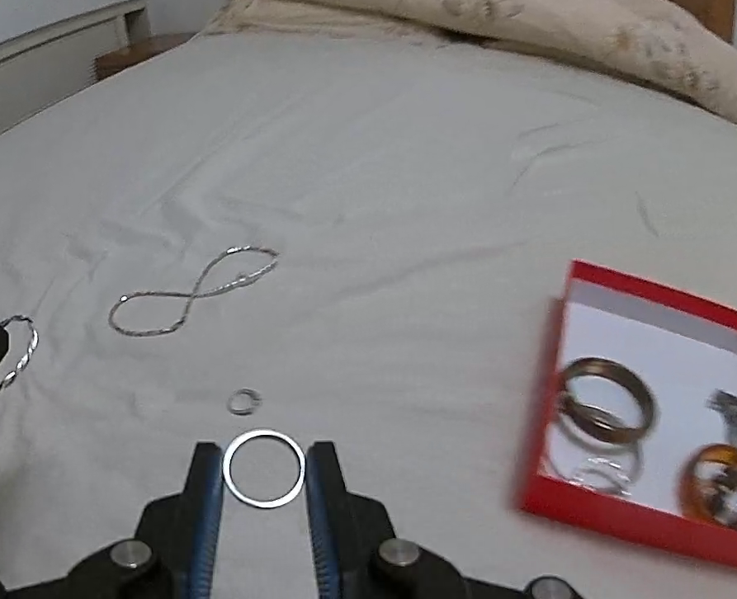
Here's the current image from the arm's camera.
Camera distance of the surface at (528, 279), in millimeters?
424 mm.

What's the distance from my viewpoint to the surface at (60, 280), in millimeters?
398 mm.

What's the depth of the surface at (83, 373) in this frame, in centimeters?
31.5 cm.

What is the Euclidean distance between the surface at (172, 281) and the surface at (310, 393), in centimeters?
16.8 cm.

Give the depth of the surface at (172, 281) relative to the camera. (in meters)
0.400 m.

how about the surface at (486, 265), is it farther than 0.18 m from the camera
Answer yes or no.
Yes.

